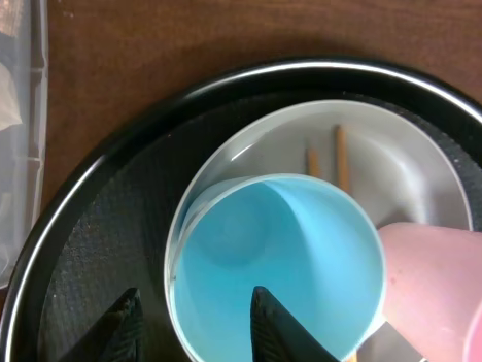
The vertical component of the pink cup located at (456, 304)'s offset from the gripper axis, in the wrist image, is 0.029 metres down.
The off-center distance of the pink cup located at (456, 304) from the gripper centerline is 0.104 metres to the right.
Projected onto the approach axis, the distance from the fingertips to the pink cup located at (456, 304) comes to 0.028 metres.
